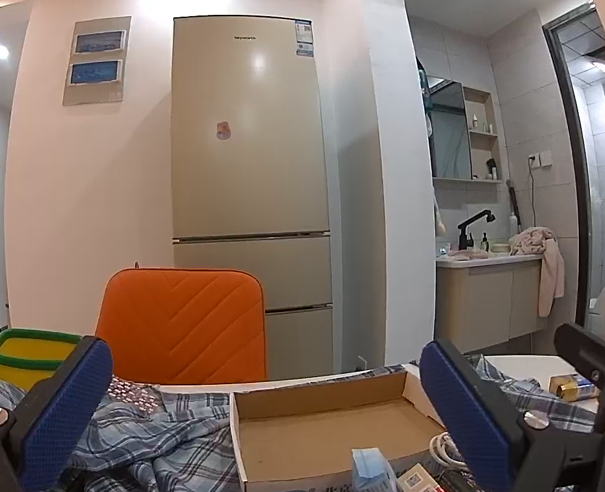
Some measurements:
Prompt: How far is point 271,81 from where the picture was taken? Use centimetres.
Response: 118.0 centimetres

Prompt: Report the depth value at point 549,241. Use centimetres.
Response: 162.3 centimetres

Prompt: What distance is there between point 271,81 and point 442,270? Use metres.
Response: 1.060 metres

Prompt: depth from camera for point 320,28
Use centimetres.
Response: 175.8 centimetres

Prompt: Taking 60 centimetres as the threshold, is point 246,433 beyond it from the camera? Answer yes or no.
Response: No

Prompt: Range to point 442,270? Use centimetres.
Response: 155.3 centimetres

